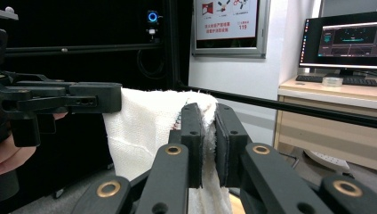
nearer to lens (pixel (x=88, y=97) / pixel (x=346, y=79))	pixel (x=88, y=97)
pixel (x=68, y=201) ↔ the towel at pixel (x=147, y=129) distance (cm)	158.3
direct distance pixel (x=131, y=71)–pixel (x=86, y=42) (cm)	34.7
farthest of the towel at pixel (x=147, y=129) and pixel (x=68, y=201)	pixel (x=68, y=201)
